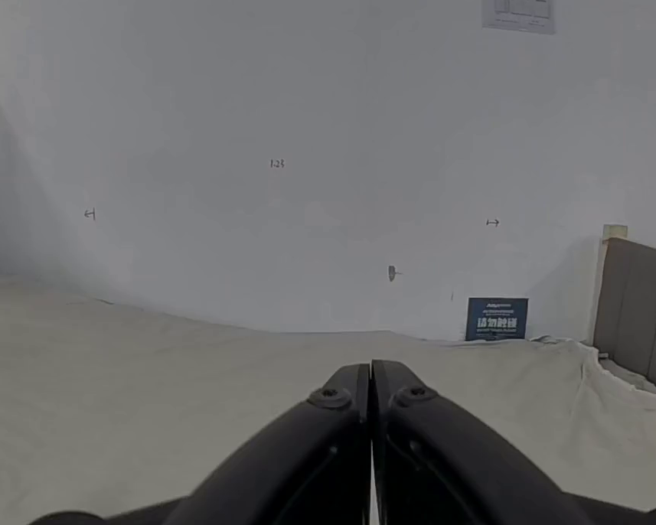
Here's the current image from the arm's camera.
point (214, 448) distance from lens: 0.652 m.
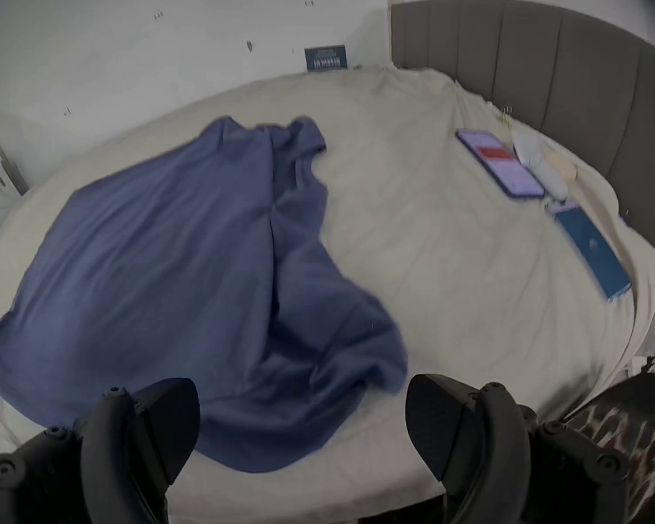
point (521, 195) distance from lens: 0.255 m.
